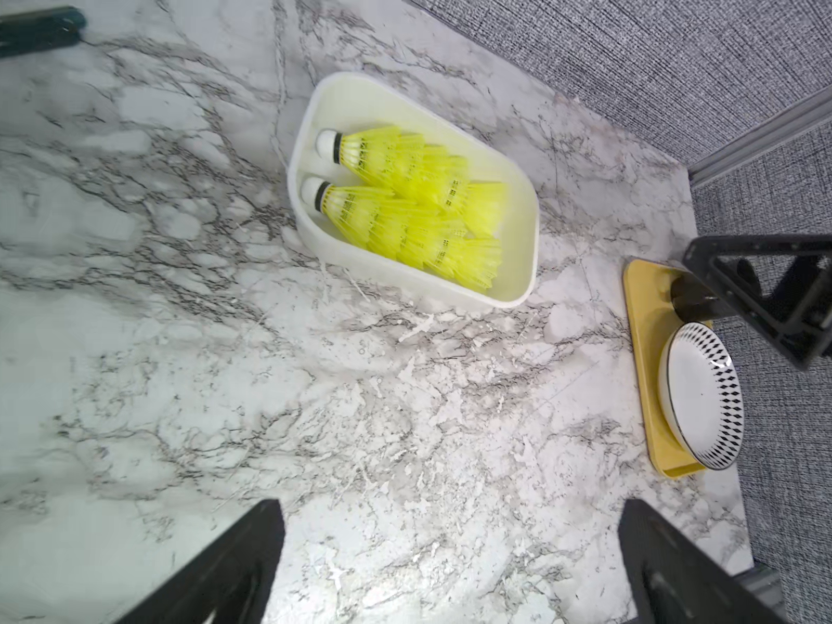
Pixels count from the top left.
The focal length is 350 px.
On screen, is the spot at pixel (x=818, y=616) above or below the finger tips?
below
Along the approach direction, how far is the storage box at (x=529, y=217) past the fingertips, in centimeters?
32.1 centimeters
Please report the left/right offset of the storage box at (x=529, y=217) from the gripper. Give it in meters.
right: 0.093 meters
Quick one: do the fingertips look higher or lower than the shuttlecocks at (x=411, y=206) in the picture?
lower
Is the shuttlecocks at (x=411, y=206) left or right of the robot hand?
left
